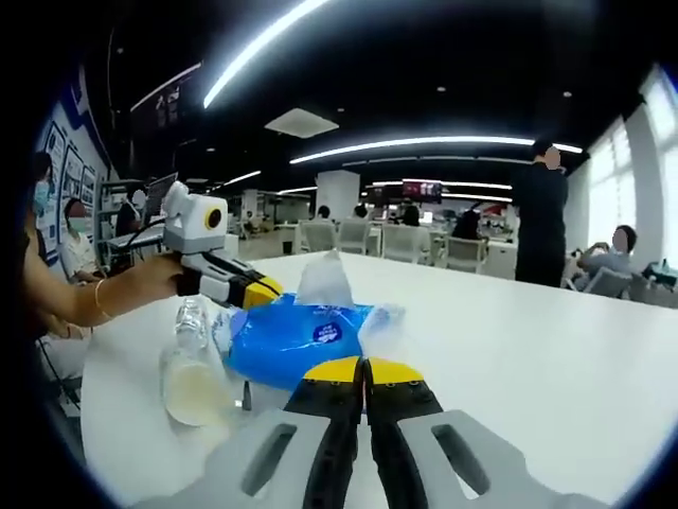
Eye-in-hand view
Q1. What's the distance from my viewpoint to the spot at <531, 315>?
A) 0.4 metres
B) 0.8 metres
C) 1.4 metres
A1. A

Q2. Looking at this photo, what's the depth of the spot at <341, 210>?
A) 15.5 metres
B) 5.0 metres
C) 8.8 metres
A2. B

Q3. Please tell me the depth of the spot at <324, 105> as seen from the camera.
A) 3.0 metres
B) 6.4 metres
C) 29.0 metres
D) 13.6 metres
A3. A

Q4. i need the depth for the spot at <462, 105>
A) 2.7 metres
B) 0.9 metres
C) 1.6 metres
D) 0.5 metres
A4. A

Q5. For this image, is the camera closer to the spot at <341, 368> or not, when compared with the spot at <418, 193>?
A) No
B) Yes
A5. B

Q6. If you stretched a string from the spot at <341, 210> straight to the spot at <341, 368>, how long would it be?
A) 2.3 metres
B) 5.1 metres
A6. B

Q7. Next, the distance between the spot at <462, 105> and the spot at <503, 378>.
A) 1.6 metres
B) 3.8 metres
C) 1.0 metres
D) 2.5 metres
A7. B

